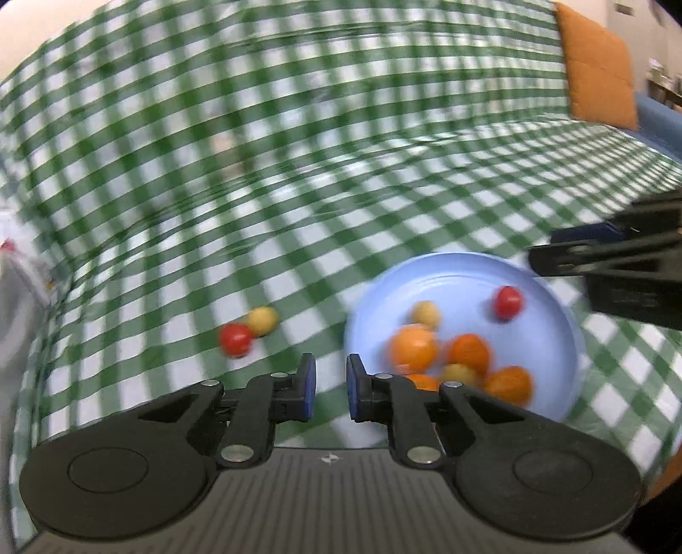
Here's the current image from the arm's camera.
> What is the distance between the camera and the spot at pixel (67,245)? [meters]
The camera is 0.404 m from the spot at pixel (67,245).
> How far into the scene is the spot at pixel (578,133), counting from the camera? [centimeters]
It's roughly 61.5 cm from the lens.
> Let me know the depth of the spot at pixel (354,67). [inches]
Approximately 19.1 in.
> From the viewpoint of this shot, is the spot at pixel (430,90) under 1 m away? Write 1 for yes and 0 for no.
1
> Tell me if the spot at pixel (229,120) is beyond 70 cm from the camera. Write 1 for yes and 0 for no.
0
